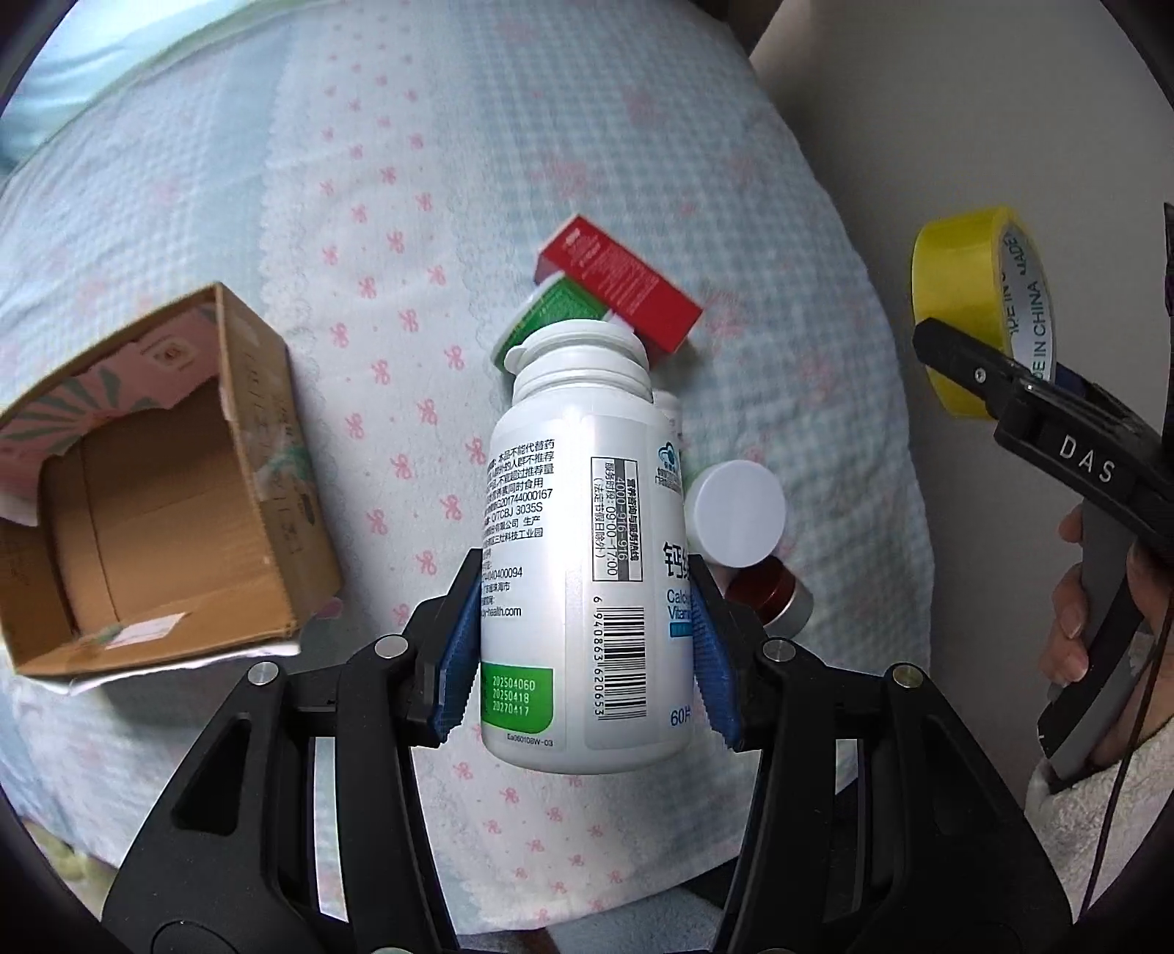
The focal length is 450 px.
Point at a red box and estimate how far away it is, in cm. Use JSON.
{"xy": [624, 282], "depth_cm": 29.2}
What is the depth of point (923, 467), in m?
0.492
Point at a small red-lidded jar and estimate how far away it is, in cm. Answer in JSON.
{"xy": [770, 598], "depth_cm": 28.9}
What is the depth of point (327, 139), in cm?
27.4
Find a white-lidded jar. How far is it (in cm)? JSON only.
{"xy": [737, 514], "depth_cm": 30.0}
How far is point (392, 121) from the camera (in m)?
0.290
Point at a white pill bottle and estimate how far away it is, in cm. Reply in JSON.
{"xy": [587, 558], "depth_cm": 9.0}
